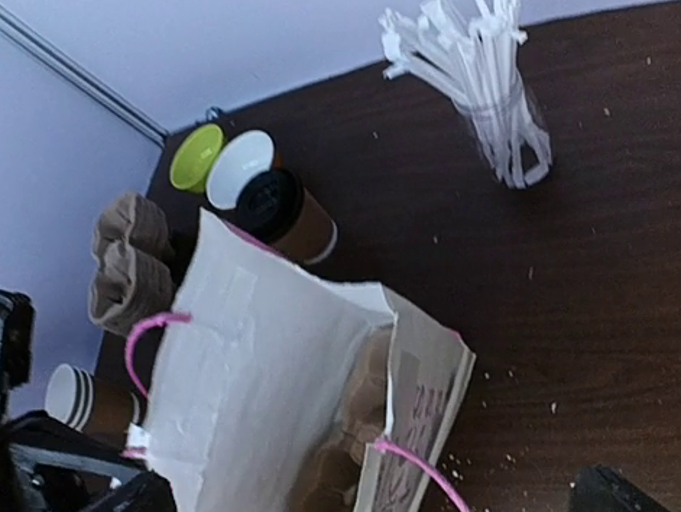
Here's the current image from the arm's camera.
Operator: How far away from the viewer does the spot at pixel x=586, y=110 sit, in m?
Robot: 0.451 meters.
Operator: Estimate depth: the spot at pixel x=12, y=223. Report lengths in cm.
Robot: 70.7 centimeters.
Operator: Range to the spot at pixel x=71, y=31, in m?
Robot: 0.703 meters.
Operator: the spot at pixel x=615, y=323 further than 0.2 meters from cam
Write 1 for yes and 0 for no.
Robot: 1
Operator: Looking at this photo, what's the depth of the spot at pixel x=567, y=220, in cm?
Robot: 42.1 centimeters.
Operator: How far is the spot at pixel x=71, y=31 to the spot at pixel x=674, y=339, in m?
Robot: 0.943 meters.
